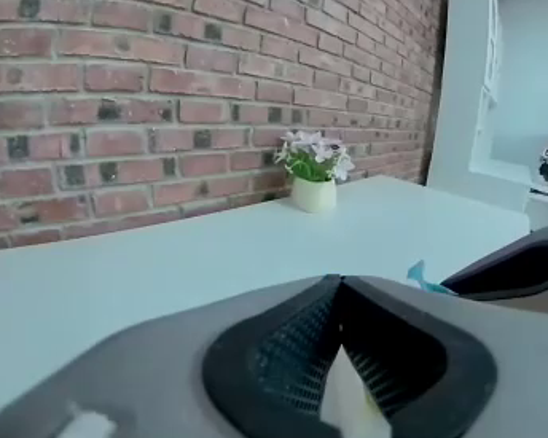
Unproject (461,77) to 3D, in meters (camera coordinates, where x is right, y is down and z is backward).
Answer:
(1.001, -0.745, -0.891)

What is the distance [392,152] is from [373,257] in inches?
31.19

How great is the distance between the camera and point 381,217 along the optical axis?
57.5cm

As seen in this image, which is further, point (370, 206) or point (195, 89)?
point (370, 206)

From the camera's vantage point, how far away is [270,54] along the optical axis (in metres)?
0.500

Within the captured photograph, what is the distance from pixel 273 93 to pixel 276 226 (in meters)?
0.330

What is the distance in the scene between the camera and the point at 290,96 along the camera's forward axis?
0.584 m

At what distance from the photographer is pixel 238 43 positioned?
451 mm

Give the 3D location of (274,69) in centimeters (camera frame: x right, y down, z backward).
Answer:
(-1.2, -36.5, -52.4)

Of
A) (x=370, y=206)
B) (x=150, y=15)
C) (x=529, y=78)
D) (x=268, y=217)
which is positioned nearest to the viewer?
(x=150, y=15)

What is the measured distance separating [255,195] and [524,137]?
233.6 centimetres

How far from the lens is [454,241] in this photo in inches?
17.61

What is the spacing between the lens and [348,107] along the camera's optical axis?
2.365 feet

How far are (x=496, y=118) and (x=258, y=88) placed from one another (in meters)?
2.251

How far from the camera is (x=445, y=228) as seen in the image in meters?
0.504

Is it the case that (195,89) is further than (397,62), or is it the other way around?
(397,62)

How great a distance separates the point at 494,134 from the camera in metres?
1.480

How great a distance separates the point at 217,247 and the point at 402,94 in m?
1.016

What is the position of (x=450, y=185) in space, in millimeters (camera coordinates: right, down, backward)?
(1005, -155, -1142)

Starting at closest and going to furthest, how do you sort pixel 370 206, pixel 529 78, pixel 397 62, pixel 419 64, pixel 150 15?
1. pixel 150 15
2. pixel 370 206
3. pixel 397 62
4. pixel 419 64
5. pixel 529 78

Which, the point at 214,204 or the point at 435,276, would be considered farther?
the point at 214,204

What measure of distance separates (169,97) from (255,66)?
8.32 inches

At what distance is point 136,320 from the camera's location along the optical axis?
289mm
